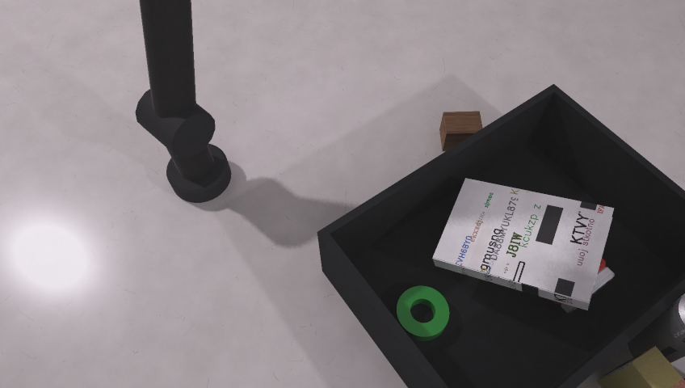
| depth to the book near (526, 241) | 63.7 cm. |
| depth of the surface at (566, 175) | 80.8 cm. |
| d(the book near (526, 241), the block near (458, 127)) | 23.6 cm. |
| the block near (458, 127) distance from lens | 80.7 cm. |
| distance from the surface at (521, 247) to the surface at (623, 196) | 20.8 cm. |
| the surface at (587, 114) range from camera | 72.0 cm. |
| the surface at (521, 247) depth estimate | 63.5 cm. |
| the surface at (312, 241) z distance from camera | 76.3 cm. |
